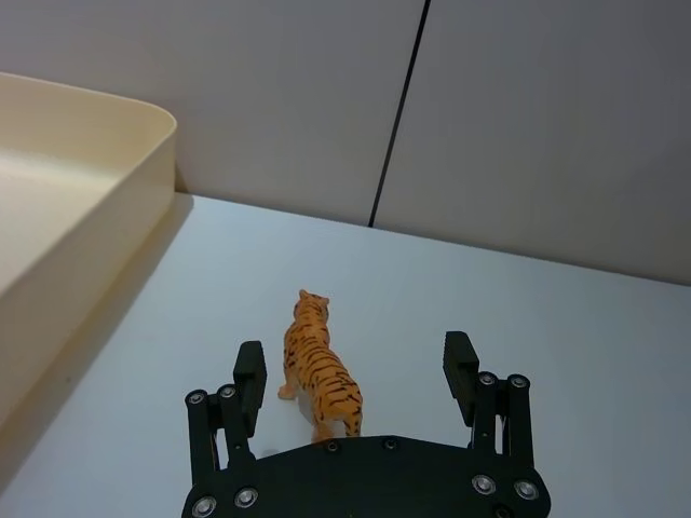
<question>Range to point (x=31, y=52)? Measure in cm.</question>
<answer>Around 33.9 cm.</answer>
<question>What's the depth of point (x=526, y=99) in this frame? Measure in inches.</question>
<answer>Roughly 13.2 in.</answer>
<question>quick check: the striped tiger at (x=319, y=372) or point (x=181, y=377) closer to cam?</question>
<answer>The striped tiger at (x=319, y=372) sits closer.</answer>
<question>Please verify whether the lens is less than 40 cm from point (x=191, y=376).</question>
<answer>Yes.</answer>
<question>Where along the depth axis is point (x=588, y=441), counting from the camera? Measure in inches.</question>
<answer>Somewhere near 10.5 in.</answer>
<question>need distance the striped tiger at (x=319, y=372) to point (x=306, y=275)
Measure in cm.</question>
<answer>Best guess: 14.9 cm.</answer>
